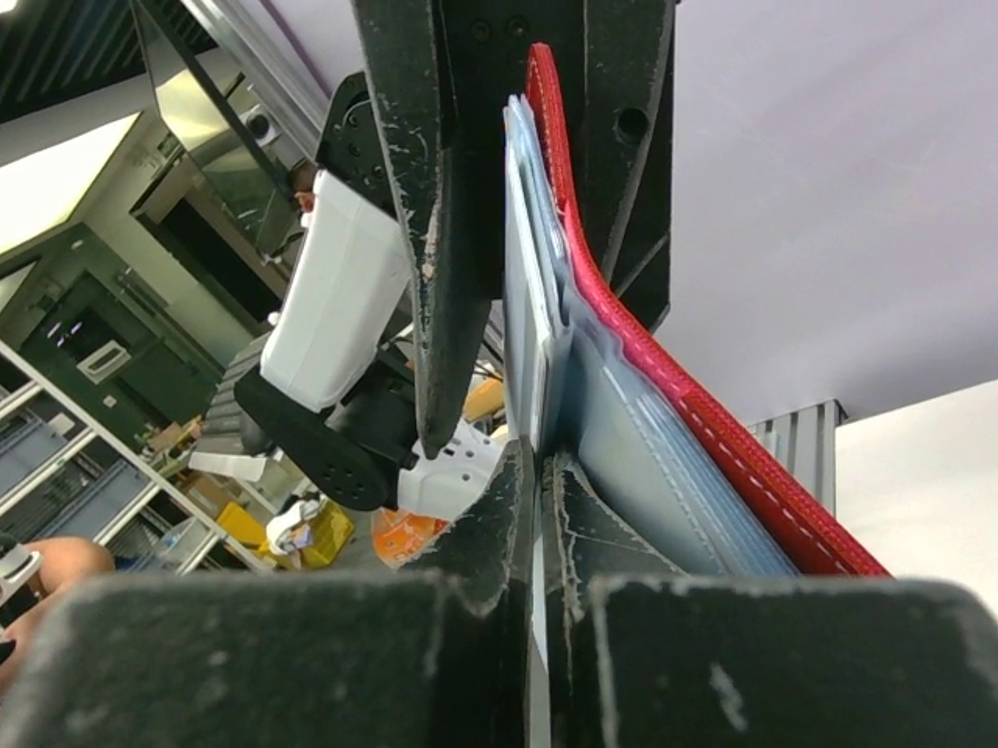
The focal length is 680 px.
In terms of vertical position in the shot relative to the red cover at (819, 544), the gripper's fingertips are further up.
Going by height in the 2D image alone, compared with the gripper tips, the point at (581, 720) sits lower.
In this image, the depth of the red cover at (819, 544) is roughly 8.9cm.
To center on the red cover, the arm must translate right.
